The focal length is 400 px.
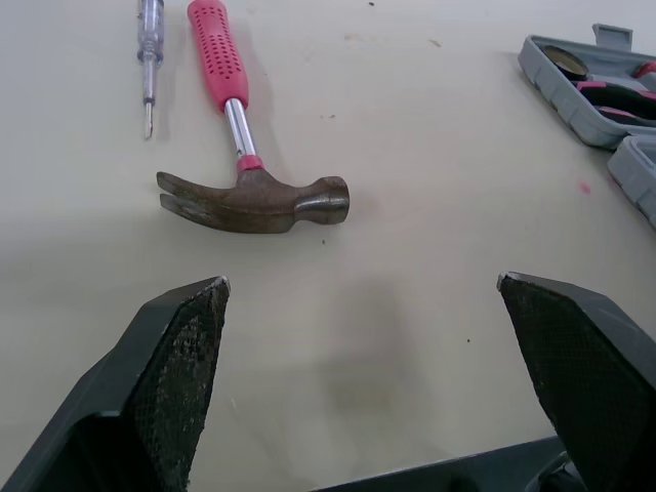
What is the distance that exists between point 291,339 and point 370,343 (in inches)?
1.03

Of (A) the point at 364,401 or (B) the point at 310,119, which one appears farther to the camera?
(B) the point at 310,119

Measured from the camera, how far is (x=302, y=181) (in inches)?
6.89

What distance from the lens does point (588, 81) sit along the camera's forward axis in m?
0.280

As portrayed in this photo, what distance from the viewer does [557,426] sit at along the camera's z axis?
81 mm

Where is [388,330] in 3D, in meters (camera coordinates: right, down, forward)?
(0.020, 0.028, 0.137)

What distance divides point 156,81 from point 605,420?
20.4 centimetres

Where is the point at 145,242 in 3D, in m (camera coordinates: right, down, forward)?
(-0.064, -0.002, 0.139)

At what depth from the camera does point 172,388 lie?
68 mm

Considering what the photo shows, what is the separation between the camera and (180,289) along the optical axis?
0.087 metres

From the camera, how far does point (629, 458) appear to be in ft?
0.198

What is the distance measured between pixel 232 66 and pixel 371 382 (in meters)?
0.157

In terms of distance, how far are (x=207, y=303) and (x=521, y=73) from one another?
12.08 inches

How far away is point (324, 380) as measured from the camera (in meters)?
0.122

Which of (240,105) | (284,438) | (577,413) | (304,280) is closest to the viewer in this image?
(577,413)

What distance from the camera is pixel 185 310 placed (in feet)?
0.245

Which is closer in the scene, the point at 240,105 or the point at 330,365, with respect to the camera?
the point at 330,365

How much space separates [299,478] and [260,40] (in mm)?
223

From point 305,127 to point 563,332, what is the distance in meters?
0.150

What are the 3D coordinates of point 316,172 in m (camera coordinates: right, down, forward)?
(-0.006, -0.033, 0.179)

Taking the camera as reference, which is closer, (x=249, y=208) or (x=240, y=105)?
(x=249, y=208)

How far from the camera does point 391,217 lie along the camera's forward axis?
6.72 inches

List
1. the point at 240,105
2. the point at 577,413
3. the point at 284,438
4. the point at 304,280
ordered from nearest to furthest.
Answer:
1. the point at 577,413
2. the point at 284,438
3. the point at 304,280
4. the point at 240,105
